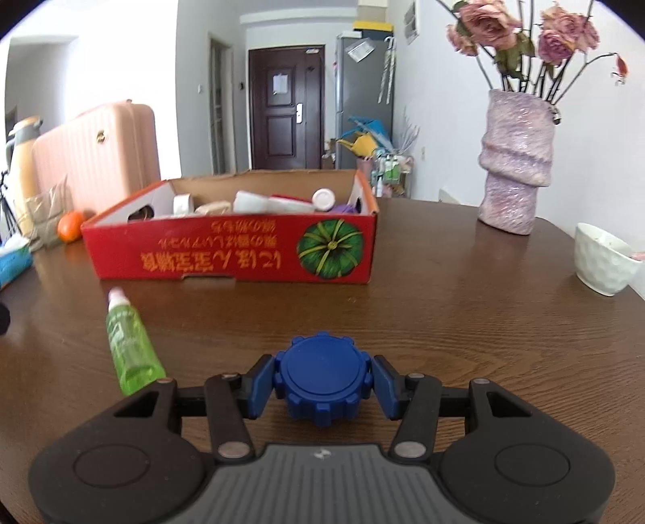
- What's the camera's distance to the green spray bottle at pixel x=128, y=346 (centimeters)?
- 16.5 centimeters.
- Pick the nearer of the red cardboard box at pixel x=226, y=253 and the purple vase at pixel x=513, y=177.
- The red cardboard box.
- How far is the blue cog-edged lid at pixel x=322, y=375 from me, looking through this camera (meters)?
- 0.133 meters.
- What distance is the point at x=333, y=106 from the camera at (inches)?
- 155.1 inches.
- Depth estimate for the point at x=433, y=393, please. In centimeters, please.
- 8.3 centimeters.
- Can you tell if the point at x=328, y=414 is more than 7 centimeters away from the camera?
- Yes.
